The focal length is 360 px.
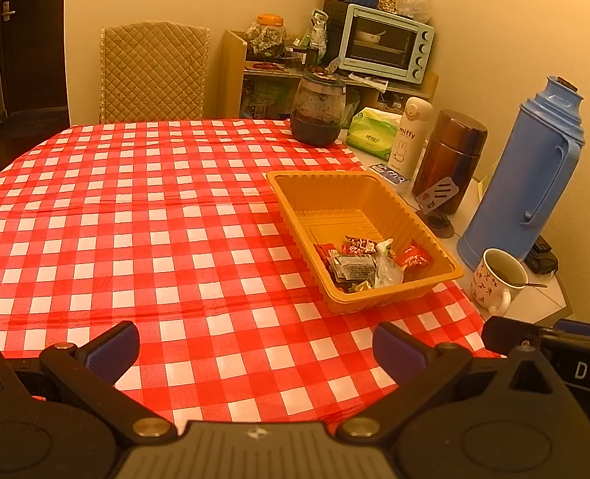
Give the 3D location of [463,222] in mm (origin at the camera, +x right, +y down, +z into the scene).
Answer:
(365, -34, 711)

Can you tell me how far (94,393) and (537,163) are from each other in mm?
576

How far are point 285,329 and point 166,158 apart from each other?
17.74 inches

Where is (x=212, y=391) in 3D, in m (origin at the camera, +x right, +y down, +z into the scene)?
(-0.080, 0.155, 0.335)

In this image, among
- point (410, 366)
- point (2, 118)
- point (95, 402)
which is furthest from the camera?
point (2, 118)

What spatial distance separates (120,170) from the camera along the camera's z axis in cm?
61.6

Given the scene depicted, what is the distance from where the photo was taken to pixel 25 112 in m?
2.466

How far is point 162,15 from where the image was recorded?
1.250m

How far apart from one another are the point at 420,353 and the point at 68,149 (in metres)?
0.796

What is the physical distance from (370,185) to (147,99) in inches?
41.64

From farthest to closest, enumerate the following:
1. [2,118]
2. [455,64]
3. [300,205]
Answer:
[2,118]
[455,64]
[300,205]

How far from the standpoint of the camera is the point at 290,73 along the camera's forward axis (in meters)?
1.258

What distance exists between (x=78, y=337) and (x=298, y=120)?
0.668 meters

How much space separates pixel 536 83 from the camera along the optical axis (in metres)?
0.937

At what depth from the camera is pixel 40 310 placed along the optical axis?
348 millimetres

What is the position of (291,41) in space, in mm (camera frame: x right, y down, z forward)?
(4, -903, 1464)

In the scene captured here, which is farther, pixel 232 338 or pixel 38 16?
pixel 38 16

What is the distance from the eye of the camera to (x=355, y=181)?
626 millimetres

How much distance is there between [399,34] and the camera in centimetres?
135.5

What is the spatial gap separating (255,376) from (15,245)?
397 millimetres

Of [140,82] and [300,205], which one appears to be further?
[140,82]

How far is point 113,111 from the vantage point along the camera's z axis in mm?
1226

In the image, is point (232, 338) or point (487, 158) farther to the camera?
point (487, 158)
